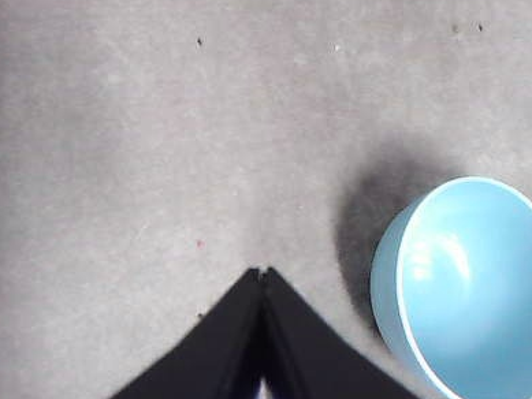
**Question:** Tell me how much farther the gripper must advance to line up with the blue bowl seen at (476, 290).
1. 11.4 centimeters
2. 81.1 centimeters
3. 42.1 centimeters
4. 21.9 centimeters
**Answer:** 4. 21.9 centimeters

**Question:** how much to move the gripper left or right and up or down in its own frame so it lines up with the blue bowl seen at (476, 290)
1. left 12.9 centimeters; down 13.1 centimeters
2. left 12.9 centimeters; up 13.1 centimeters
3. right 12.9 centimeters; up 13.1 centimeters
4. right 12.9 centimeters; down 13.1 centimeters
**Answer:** 4. right 12.9 centimeters; down 13.1 centimeters

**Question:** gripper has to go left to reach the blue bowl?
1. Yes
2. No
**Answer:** 2. No

